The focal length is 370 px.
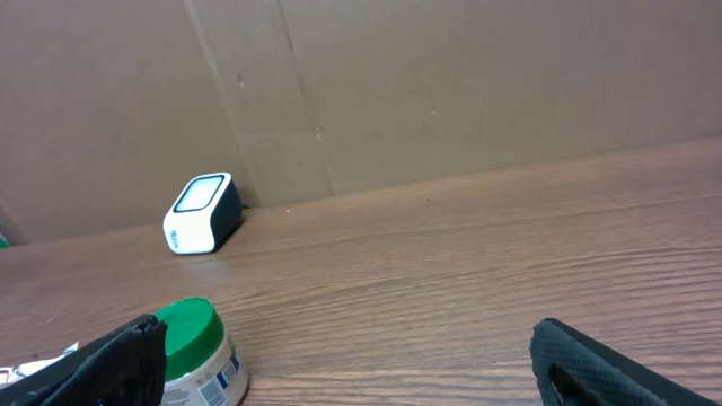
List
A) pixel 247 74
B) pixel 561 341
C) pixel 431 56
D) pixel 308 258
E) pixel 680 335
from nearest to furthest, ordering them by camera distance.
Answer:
pixel 561 341 → pixel 680 335 → pixel 308 258 → pixel 431 56 → pixel 247 74

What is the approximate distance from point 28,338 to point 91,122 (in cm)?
39.3

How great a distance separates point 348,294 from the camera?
1.326ft

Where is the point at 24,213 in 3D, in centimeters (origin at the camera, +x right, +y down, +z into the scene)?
(-75.2, 2.8, 81.7)

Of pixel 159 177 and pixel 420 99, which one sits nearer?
pixel 420 99

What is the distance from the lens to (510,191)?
530 mm

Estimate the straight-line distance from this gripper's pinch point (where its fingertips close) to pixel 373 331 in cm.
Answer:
26.8

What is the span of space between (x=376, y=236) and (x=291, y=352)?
0.204 meters

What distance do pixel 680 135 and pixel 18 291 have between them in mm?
1083

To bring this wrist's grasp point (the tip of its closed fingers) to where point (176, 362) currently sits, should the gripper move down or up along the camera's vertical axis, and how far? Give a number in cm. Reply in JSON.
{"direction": "down", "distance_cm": 8.1}

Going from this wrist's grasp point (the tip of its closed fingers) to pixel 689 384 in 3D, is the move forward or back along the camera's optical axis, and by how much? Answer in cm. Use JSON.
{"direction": "forward", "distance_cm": 14.6}

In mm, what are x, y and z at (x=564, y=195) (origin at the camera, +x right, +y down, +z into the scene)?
(277, -8, 487)

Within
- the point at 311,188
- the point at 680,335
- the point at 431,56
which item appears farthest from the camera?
the point at 311,188

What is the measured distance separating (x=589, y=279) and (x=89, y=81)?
803 mm

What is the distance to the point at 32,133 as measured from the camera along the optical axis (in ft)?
2.330

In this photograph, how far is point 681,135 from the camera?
545mm

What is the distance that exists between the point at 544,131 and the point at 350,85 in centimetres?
31.2

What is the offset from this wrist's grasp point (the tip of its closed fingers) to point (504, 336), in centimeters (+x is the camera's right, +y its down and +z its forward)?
(12.5, 8.0, 21.4)

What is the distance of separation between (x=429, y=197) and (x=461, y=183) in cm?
6.4

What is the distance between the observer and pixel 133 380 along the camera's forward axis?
3.08 inches

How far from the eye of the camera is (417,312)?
0.355 m

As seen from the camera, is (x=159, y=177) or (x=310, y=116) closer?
(x=310, y=116)

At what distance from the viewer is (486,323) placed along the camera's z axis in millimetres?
325

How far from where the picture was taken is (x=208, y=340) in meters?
0.276

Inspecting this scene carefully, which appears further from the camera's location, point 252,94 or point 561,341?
point 252,94

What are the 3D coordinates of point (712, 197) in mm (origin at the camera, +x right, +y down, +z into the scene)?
(402, -4, 411)

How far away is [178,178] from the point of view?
0.701 metres
